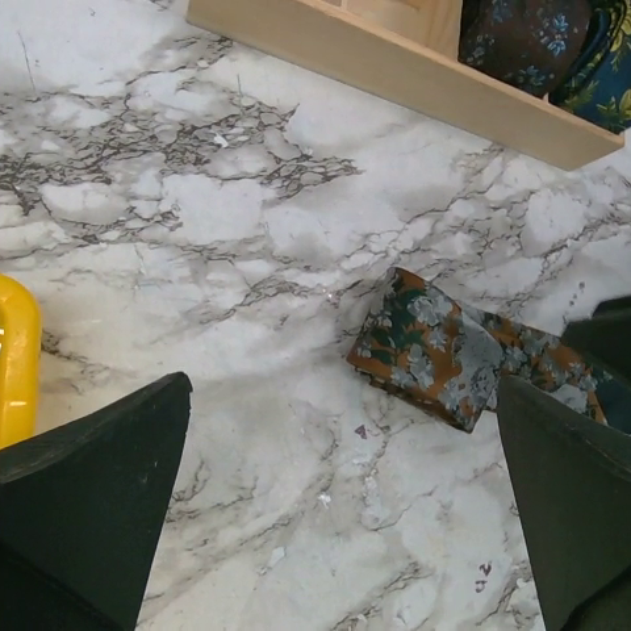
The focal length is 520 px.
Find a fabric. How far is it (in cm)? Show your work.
Location: (523, 42)
Edge pixels: (459, 47), (580, 47)
Size in pixels = 580 - 459 = 121 px
Real size ~ 7.7 cm
Distance = focal length * real size / size in pixels = 520 * 7.7 / 121 = 33.1 cm
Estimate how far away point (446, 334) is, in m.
0.291
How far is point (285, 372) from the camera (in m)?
0.308
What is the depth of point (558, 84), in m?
0.345
